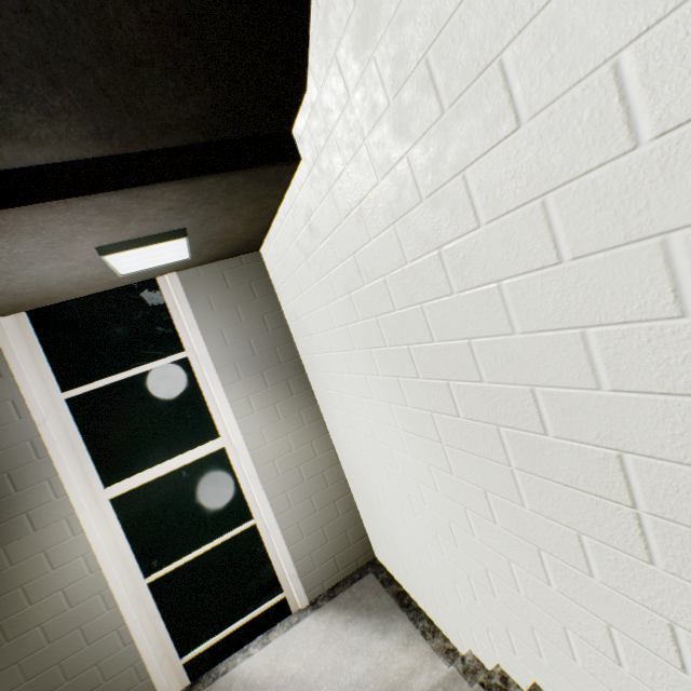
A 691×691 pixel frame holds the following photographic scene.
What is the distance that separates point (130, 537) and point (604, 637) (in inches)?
132

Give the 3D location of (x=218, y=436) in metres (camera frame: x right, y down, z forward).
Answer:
(-1.21, 0.87, 3.30)

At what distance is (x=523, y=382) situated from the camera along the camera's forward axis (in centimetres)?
108

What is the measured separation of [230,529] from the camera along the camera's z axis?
10.8ft

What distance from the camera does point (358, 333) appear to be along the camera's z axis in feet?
6.63

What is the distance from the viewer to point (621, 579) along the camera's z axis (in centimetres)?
101

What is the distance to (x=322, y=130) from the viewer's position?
62.4 inches

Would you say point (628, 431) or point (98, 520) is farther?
point (98, 520)

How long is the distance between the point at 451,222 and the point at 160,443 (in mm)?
3118

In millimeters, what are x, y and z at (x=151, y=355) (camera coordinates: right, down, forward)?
(-1754, 93, 3127)

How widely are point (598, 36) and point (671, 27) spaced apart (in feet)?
0.37

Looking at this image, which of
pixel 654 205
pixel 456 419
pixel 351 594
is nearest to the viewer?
pixel 654 205

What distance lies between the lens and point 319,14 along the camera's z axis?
131cm

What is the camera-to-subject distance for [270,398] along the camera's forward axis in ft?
10.9

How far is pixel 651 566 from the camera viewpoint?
91 centimetres

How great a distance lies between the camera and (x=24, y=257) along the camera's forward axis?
1.83m

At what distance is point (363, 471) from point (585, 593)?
191cm

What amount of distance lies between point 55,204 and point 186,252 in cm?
103

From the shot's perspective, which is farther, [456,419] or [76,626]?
[76,626]

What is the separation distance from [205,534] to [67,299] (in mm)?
2359

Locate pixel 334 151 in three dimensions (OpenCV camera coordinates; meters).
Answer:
(-0.05, -0.88, 1.56)

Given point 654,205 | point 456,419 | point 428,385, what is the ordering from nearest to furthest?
point 654,205 → point 456,419 → point 428,385
